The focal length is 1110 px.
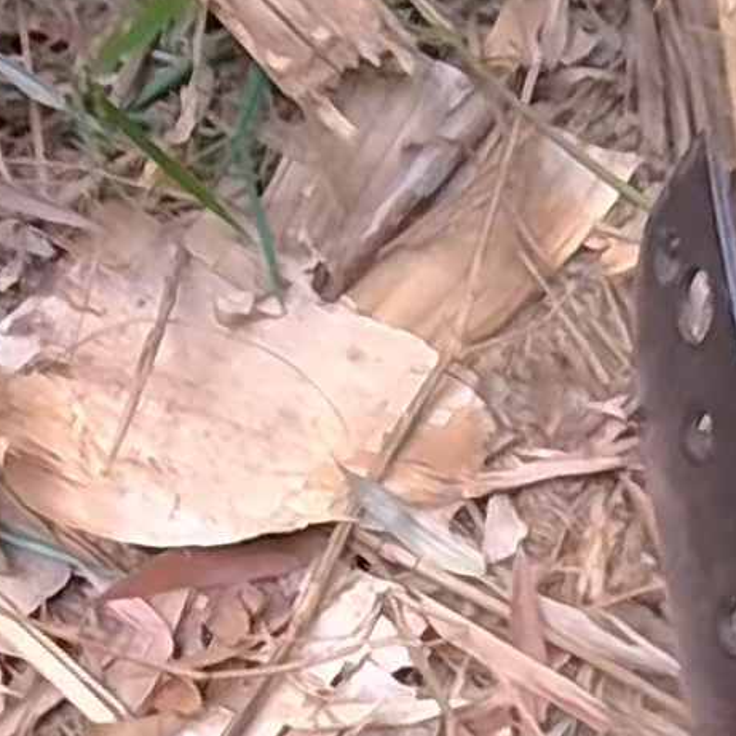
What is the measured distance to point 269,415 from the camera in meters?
0.809

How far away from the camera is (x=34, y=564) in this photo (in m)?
0.755

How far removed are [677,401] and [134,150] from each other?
656 mm

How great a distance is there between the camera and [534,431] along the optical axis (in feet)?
2.602

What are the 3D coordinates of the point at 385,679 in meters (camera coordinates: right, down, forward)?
(0.011, 0.200, 0.691)

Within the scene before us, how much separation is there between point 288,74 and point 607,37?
0.258 m

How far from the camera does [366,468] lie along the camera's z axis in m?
0.755

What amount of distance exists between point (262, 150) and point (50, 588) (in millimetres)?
381

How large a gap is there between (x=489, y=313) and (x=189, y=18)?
1.142ft

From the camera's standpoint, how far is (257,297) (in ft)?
2.844

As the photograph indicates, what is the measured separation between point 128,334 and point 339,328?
0.533 feet

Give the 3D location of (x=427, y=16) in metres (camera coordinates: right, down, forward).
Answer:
(0.046, -0.277, 0.943)

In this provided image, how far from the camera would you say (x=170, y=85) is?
0.950m

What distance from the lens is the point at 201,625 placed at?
73.4 centimetres

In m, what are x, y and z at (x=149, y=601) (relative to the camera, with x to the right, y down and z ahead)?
(-0.147, 0.157, 0.728)

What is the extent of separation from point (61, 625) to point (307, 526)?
181mm

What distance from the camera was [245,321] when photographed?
2.813 feet

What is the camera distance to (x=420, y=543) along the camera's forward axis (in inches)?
28.93
